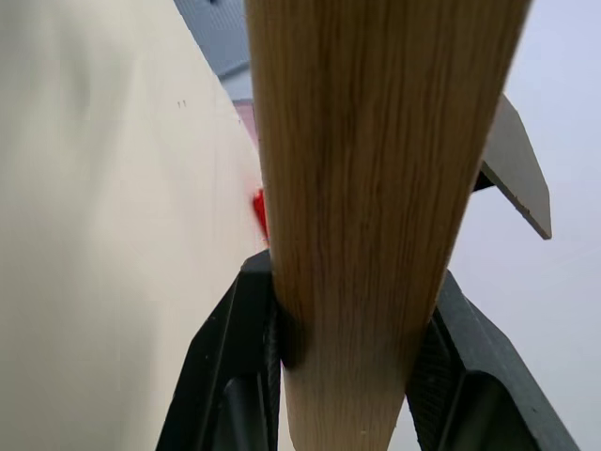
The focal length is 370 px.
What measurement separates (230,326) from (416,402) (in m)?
0.042

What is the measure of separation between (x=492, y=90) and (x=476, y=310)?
0.042m

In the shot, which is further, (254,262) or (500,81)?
(254,262)

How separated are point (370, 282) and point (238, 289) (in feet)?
0.088

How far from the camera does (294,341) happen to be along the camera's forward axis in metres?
0.074

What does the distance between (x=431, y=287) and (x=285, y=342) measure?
0.032m

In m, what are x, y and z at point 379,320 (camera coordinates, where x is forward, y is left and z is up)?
(0.064, -0.015, -0.017)

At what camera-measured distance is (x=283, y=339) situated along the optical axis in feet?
0.252

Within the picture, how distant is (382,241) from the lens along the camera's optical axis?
0.056 metres

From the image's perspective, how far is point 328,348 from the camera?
7.0 cm

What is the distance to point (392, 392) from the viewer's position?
0.079m

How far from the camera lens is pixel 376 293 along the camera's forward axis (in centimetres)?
6.1

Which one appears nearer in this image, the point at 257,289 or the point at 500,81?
the point at 500,81

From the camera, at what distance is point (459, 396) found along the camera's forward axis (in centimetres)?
5.9

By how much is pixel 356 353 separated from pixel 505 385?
2.5cm

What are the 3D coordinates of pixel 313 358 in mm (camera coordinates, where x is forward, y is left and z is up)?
(74, -4, -27)

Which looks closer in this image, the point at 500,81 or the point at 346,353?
the point at 500,81

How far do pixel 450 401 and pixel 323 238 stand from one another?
3.4 cm

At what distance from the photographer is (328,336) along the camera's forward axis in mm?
68

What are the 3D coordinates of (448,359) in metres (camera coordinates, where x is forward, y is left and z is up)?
(0.060, -0.025, -0.022)

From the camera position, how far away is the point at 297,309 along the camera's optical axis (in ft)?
0.221
